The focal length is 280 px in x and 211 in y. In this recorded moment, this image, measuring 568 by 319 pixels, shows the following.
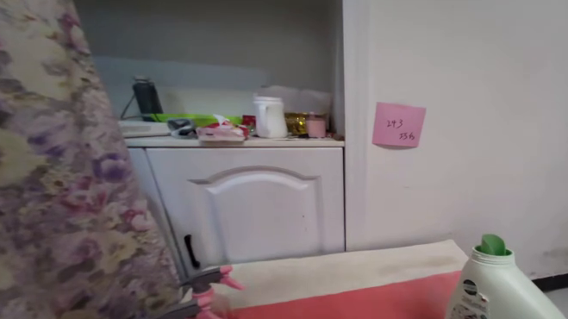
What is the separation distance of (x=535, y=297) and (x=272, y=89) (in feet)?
3.02

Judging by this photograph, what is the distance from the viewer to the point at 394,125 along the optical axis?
0.70 meters

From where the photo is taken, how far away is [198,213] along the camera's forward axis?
0.80 m

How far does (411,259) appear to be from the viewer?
0.68 meters

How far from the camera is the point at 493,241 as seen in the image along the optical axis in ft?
0.99

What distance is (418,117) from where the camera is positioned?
693 mm

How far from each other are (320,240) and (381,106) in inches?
20.71

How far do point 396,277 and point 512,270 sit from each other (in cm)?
40.1

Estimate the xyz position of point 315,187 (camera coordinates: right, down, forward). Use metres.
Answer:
(0.080, 0.098, 0.766)

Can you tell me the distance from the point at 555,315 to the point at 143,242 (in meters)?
0.73

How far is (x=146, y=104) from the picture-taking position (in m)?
1.00

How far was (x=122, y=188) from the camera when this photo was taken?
649mm

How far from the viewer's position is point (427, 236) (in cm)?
80.7

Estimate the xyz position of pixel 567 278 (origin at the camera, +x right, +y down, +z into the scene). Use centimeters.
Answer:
(139.1, 79.5, 94.7)

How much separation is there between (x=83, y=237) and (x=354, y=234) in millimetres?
555

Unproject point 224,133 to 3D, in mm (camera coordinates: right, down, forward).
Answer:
(-114, -71, 728)

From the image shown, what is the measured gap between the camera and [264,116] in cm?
77.7

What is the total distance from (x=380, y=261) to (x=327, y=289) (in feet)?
0.55
